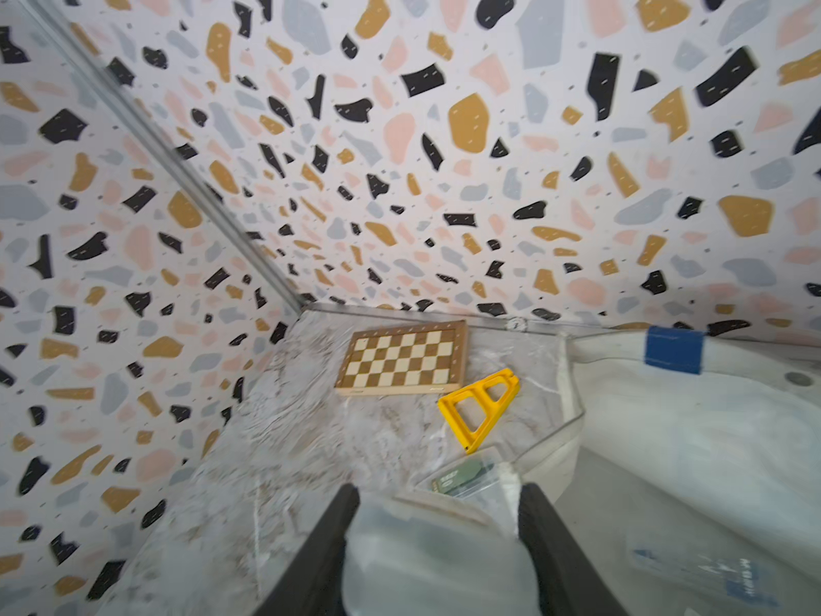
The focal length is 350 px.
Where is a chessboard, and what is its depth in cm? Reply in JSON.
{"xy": [398, 360], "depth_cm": 61.2}
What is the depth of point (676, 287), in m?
0.473
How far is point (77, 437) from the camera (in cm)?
56.6
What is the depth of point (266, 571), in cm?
49.1
